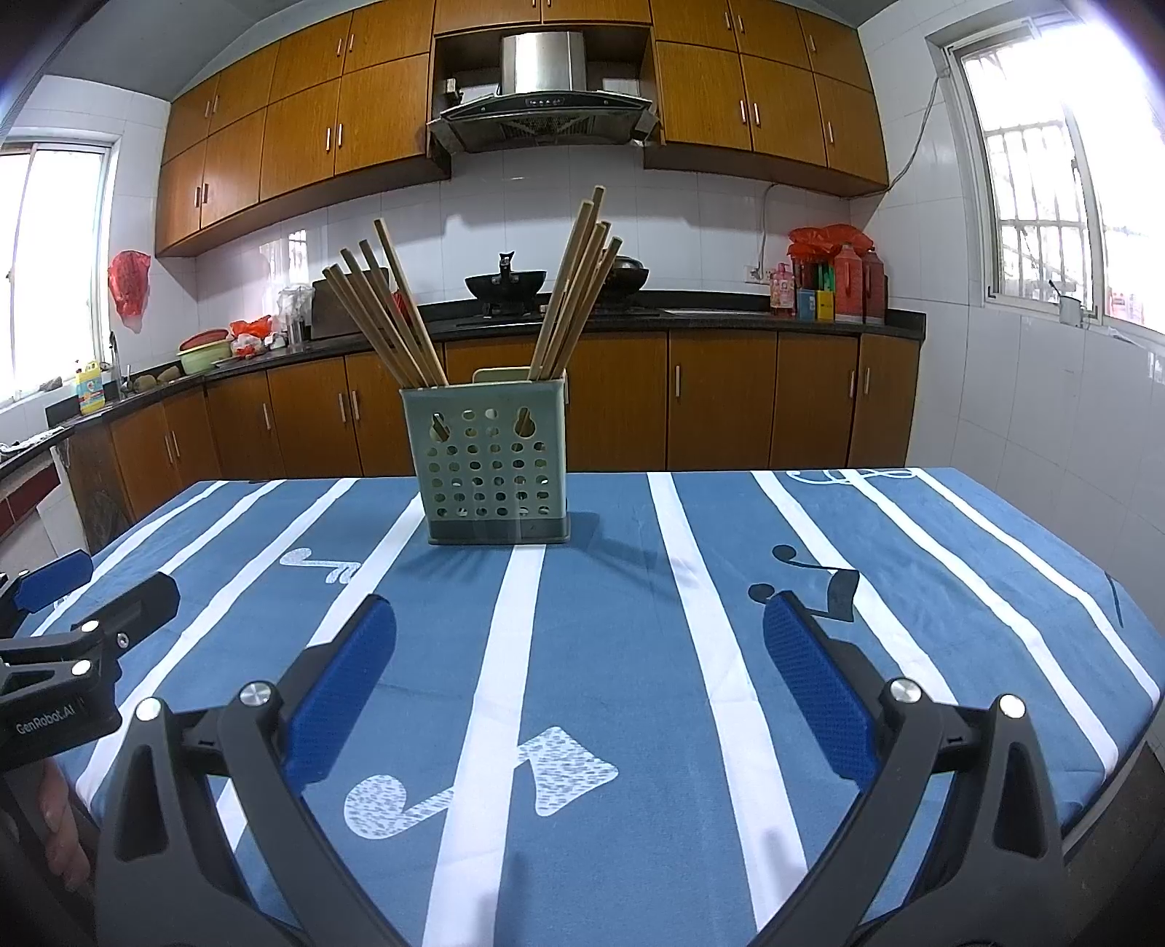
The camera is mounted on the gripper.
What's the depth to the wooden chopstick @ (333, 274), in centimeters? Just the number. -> 26.3
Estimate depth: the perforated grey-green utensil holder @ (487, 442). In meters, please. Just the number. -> 0.352
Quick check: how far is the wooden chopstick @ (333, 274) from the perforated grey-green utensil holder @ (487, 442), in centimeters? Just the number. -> 18.0
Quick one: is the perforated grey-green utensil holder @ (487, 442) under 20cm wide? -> Yep
